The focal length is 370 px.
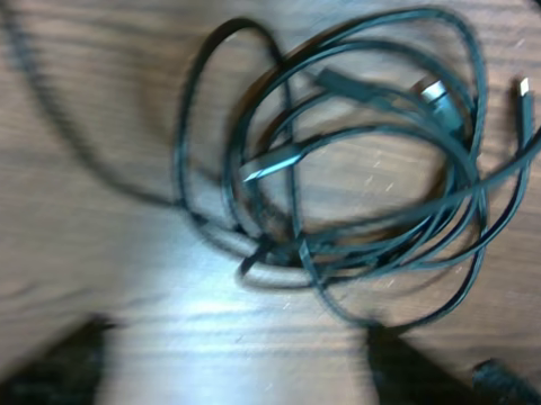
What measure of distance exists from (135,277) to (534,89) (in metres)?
0.244

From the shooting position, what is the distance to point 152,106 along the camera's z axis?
0.181 metres

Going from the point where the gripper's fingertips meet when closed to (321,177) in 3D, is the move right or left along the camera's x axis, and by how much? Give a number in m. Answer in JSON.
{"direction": "right", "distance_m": 0.037}

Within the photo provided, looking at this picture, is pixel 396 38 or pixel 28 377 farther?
pixel 396 38

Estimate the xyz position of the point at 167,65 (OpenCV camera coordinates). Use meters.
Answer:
(-0.050, -0.066, 0.173)

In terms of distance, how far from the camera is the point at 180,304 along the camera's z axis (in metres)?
0.241

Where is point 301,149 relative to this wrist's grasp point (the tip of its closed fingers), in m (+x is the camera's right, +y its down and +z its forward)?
(0.025, -0.061, 0.095)

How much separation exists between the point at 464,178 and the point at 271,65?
4.77 inches

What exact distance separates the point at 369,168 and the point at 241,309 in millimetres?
124

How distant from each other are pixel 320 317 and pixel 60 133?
0.198 m

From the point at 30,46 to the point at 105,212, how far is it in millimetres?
92

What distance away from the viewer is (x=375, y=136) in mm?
198

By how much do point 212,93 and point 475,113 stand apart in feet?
0.434

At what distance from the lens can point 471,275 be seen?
0.789 ft

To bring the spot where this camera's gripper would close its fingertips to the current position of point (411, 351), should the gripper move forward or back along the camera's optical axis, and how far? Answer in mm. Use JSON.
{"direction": "back", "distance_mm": 21}

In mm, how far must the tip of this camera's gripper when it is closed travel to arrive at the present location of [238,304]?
154

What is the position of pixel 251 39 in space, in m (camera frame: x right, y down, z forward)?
(-0.009, -0.076, 0.172)

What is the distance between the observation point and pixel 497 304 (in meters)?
0.257

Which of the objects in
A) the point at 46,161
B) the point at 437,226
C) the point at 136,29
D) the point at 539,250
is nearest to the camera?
the point at 136,29

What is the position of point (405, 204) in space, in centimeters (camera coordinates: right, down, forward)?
(7.7, 0.1, 21.7)

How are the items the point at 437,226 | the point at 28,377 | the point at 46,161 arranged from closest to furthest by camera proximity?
1. the point at 28,377
2. the point at 46,161
3. the point at 437,226

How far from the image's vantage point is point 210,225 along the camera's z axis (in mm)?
215

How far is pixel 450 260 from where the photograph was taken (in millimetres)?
234

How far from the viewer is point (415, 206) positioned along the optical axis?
21.8 centimetres

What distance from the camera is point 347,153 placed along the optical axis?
20.1 cm

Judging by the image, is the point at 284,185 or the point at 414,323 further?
the point at 414,323
